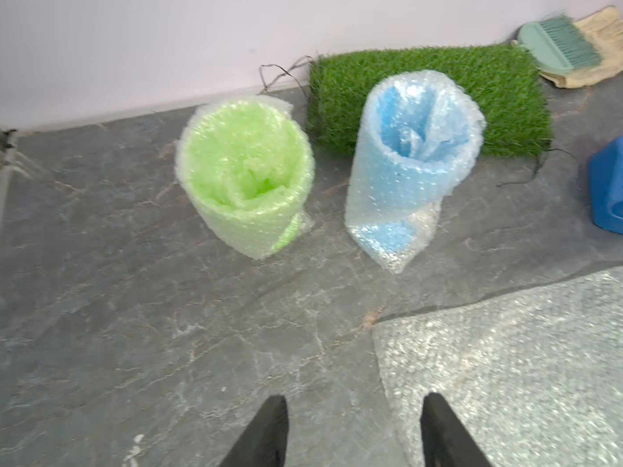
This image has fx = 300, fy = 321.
Question: The blue bubble wrap at (x=414, y=166), left or right of the fingertips, and how much?
A. 4.7 cm to the right
B. 4.7 cm to the left
Answer: A

Question: Determine if the end effector, advanced 10 cm along its pointing direction, would still be short of the green goblet at (x=246, y=175).
A. No
B. Yes
Answer: B

Question: Is the green goblet at (x=246, y=175) found on the right side of the jaws from the camera's view?
A. Yes
B. No
Answer: B

Question: Is the blue bubble wrap at (x=414, y=166) beyond where the jaws end up after a 7 cm advance along their pointing direction?
A. Yes
B. No
Answer: A

